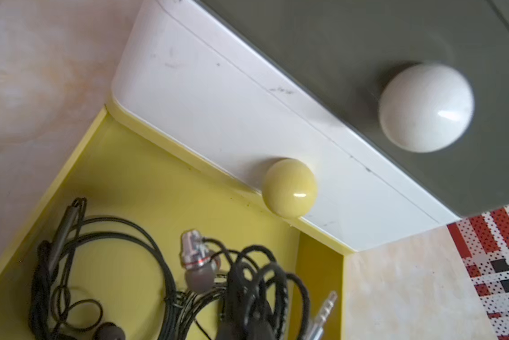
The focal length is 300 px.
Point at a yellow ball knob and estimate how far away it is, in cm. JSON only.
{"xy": [289, 189], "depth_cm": 14.8}
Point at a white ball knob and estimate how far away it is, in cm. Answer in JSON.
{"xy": [427, 98], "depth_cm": 10.0}
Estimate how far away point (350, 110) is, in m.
0.128
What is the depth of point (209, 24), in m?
0.112
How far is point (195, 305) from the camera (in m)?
0.206
